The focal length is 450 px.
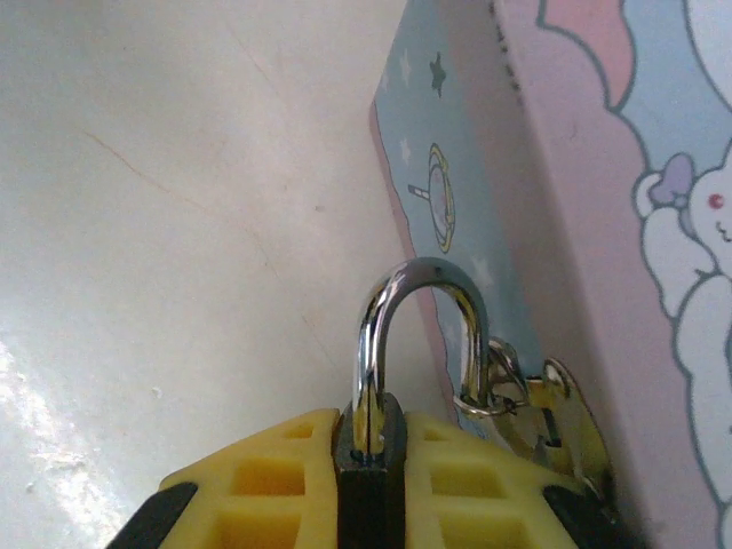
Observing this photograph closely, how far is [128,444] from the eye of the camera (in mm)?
113

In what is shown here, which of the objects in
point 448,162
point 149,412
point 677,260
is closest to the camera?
point 677,260

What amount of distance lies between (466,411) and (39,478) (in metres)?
0.106

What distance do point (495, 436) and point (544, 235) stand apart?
4.0 centimetres

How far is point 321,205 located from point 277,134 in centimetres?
2.4

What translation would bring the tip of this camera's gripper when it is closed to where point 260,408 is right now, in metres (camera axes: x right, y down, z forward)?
(-0.029, 0.002, 0.025)

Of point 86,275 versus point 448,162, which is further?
point 86,275

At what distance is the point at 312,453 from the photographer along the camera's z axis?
7.3cm

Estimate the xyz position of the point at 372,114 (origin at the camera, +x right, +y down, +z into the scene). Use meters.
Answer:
(0.003, -0.045, 0.127)

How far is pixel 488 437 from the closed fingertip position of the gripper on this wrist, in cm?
2.5

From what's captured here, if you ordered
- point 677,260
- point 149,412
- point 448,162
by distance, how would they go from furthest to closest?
point 149,412
point 448,162
point 677,260

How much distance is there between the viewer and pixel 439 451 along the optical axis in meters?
0.074

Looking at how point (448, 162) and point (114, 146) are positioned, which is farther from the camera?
point (114, 146)

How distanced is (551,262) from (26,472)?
12.9 centimetres

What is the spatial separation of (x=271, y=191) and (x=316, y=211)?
0.044ft

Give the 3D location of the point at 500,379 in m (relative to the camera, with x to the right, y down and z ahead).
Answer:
(0.023, 0.018, 0.076)

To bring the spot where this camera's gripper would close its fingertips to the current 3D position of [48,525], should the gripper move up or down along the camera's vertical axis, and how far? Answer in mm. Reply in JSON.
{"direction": "down", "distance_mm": 28}

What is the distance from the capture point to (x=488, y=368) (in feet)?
0.258

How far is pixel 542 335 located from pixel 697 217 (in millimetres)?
24

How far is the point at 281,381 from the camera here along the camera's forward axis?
120 millimetres

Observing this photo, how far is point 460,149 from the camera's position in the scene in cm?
7.8

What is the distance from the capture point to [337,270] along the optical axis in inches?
4.91

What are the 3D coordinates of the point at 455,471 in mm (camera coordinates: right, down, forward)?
(15, 32, 71)

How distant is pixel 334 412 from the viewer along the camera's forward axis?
0.090 m

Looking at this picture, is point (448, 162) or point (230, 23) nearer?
point (448, 162)

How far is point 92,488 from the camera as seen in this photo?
0.111m

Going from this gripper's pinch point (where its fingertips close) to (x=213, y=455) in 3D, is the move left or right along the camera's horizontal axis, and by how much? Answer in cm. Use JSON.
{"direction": "left", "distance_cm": 2.6}
